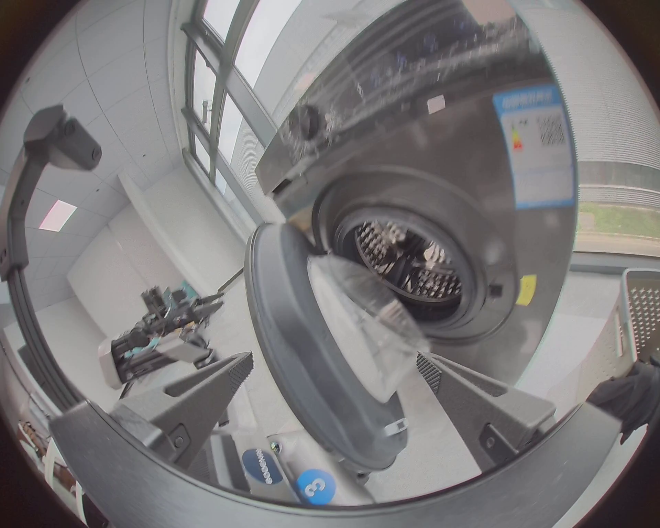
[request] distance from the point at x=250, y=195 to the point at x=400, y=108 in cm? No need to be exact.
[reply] 258
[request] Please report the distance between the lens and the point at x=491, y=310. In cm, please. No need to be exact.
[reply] 23
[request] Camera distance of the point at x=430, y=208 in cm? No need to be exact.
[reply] 21
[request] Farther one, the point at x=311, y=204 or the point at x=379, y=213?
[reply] point at x=311, y=204
